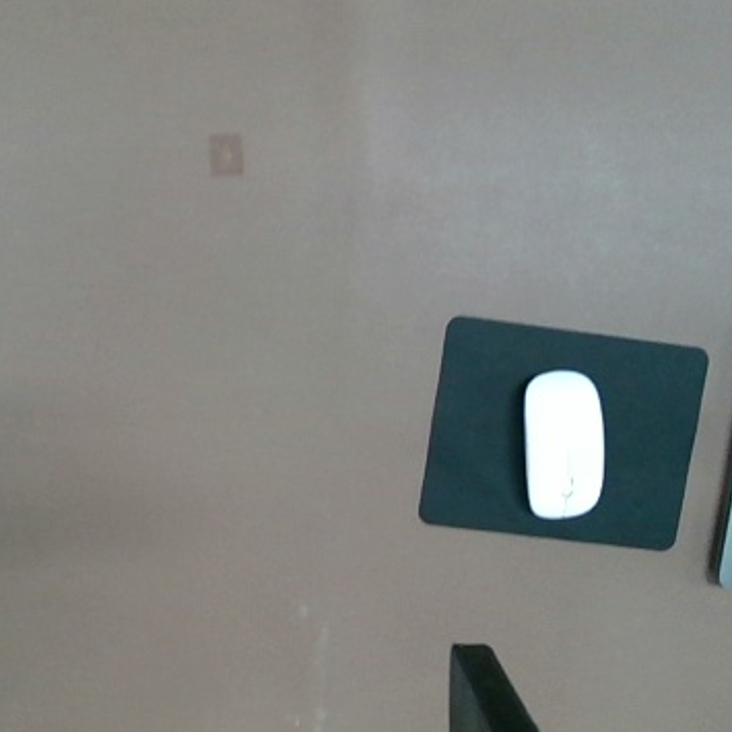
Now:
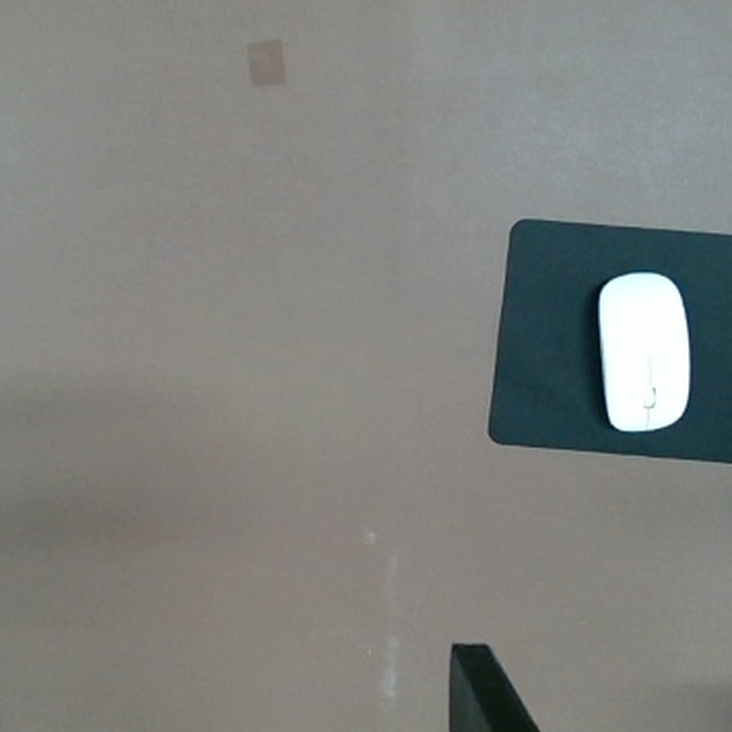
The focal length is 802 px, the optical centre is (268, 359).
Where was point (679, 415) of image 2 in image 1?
[593, 504]
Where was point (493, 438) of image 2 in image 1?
[423, 518]
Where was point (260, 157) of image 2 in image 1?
[216, 243]
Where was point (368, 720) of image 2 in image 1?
out of view
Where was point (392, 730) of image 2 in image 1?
out of view
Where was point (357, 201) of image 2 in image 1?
[306, 289]
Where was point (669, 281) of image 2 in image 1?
[588, 380]
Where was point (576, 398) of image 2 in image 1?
[501, 484]
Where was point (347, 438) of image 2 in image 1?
[285, 514]
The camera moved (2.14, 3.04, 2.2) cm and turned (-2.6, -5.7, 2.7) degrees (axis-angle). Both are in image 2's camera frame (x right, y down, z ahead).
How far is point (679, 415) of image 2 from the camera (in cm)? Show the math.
In image 1: (593, 504)
Lens distortion: small
Corrected for the turn = (593, 504) rotated by (2.6, 5.7, -2.7) degrees = (693, 455)
Shift in y = 455 - 415 = 40 px
Pixels from centre = 455 - 359 = 96 px
Depth = (focal length * move down - pixels from centre * move ahead) / shift = (802 * 3.04 - 96 * 2.2) / 40 = (2438.08 - 211.2) / 40 = 2226.88 / 40 = 55.7 cm
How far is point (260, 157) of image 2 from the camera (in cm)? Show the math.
In image 1: (216, 243)
Lens distortion: small
Corrected for the turn = (216, 243) rotated by (2.6, 5.7, -2.7) degrees = (289, 207)
Shift in y = 207 - 157 = 50 px
Pixels from centre = 207 - 359 = -152 px
Depth = (focal length * move down - pixels from centre * move ahead) / shift = (802 * 3.04 - (-152) * 2.2) / 50 = (2438.08 - (-334.4)) / 50 = 2772.48 / 50 = 55.4 cm
